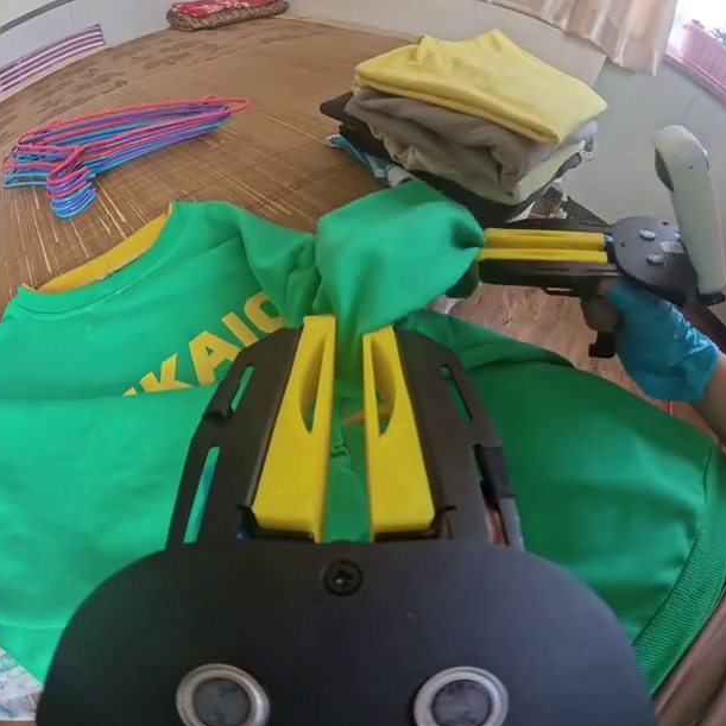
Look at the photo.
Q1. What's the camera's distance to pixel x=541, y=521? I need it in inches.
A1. Around 7.8 in.

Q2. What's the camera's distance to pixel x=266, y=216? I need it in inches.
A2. Around 14.4 in.

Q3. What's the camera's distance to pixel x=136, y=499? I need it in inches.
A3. Around 7.5 in.

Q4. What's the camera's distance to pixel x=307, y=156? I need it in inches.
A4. Around 17.2 in.

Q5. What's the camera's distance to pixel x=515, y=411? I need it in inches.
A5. Around 9.2 in.

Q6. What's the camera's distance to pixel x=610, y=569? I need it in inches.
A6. Around 6.4 in.

